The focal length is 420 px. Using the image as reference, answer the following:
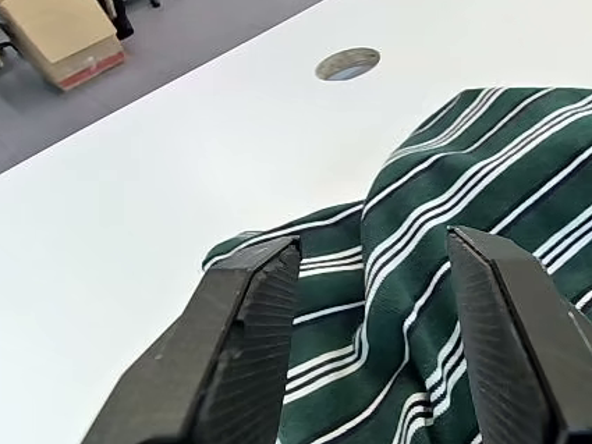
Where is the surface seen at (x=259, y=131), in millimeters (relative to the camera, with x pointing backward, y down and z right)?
(-333, -70, -27)

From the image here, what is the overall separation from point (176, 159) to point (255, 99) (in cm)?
8.8

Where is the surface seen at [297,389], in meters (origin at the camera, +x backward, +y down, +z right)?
(-0.165, 0.065, 0.001)

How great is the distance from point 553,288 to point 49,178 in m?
0.394

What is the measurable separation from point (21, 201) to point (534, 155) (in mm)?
368

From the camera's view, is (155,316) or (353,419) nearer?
(353,419)

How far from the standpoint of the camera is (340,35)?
0.415 meters

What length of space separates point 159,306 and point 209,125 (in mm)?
181

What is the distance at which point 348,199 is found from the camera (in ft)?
0.790

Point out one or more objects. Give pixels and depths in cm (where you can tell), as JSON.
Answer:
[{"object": "round grey cable port", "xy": [347, 61]}, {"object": "open brown cardboard box", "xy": [42, 18]}, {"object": "white desk", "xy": [98, 230], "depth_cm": 30.0}]

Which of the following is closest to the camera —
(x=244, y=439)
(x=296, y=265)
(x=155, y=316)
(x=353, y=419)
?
(x=244, y=439)

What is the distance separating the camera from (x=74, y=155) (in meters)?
0.393

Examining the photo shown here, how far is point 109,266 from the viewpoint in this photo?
269 millimetres

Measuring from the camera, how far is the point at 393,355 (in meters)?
0.161

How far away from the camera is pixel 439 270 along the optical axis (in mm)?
168

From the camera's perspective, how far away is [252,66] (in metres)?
0.422

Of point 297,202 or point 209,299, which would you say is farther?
point 297,202

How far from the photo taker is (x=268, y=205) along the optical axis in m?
0.263
